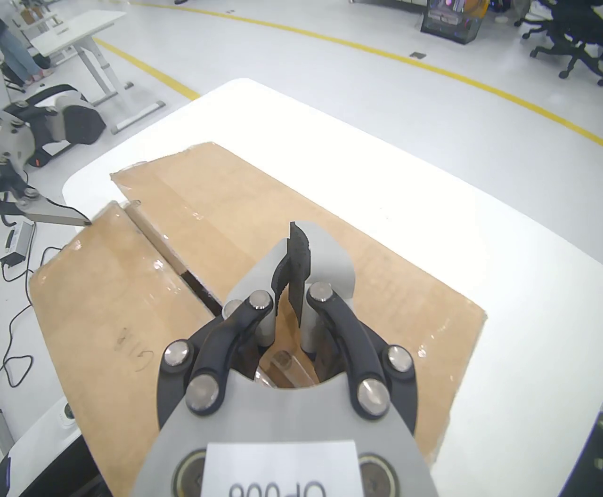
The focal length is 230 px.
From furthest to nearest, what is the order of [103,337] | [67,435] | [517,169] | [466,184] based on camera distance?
[517,169] → [67,435] → [466,184] → [103,337]

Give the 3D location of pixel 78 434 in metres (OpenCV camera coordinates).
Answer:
(-0.506, 0.455, 0.486)

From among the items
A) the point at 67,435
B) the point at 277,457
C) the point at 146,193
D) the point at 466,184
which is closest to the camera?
the point at 277,457

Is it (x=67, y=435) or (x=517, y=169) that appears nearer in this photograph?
(x=67, y=435)

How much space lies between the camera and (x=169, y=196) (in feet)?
0.665

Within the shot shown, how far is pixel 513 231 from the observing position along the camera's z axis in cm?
33.6

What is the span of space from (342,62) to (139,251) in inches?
92.89

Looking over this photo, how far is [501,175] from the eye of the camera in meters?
1.152

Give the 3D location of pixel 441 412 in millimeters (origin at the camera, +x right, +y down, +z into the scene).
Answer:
(82, 92, 116)

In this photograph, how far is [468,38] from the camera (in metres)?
1.844

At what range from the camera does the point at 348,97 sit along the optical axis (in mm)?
1611

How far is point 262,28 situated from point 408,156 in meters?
3.112

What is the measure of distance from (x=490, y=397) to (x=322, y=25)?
3.313m

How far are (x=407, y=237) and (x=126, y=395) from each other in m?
0.381

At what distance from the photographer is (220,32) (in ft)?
8.256

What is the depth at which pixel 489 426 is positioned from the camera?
9.22 inches

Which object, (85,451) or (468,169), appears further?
(468,169)

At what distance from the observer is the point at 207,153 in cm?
24.4

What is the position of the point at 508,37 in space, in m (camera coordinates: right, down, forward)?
(2.166, -2.059, 1.900)

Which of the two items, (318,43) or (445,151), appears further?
(318,43)

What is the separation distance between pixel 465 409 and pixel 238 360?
1.059 feet

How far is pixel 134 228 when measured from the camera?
0.699 ft

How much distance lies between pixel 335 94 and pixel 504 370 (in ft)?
6.199
